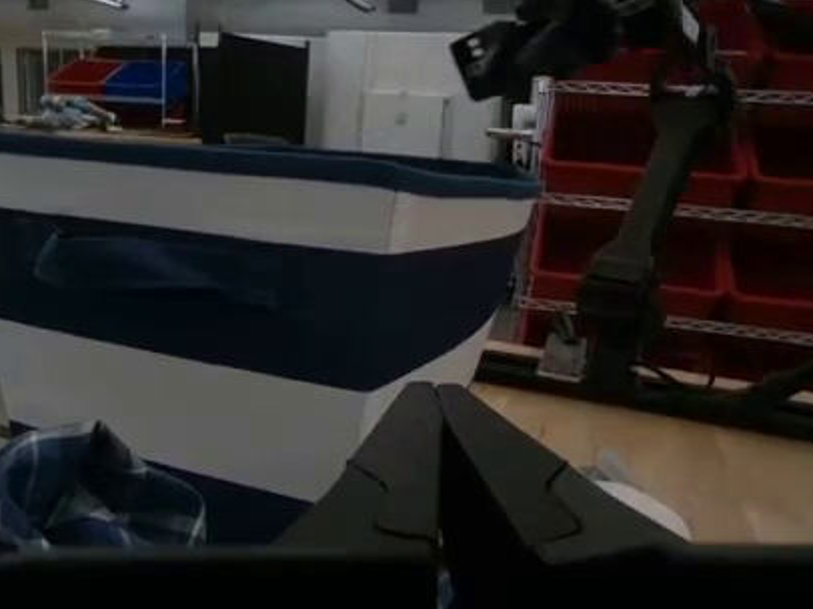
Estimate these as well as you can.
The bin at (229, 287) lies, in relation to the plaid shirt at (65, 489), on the right side of it in the image.
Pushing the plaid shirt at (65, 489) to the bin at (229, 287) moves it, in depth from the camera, farther
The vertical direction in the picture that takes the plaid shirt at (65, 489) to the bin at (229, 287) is up.
